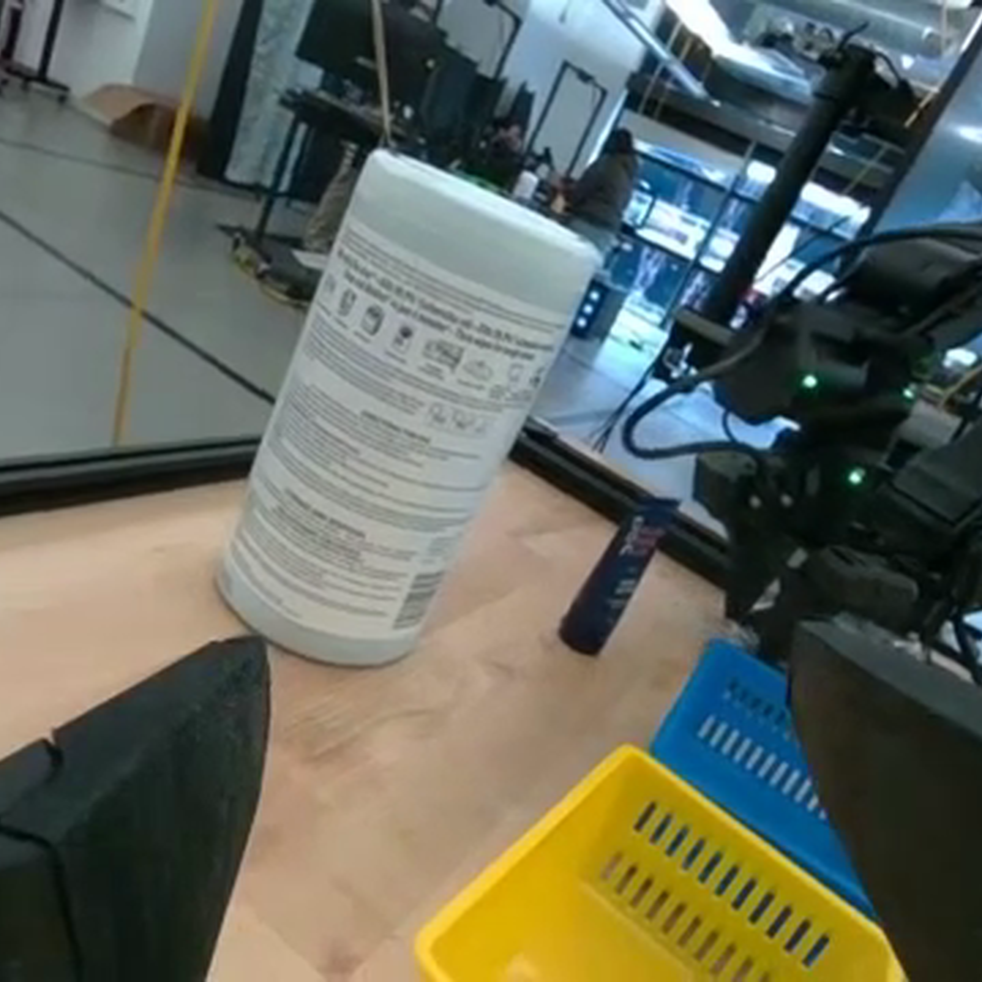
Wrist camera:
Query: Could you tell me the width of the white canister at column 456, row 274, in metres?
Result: 0.098 metres
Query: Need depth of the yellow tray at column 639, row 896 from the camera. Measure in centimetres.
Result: 32.9 centimetres
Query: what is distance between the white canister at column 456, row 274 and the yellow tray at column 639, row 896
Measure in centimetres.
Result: 24.3 centimetres
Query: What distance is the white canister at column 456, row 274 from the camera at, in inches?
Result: 13.1 inches
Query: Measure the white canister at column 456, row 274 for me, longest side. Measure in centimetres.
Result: 21.1 centimetres
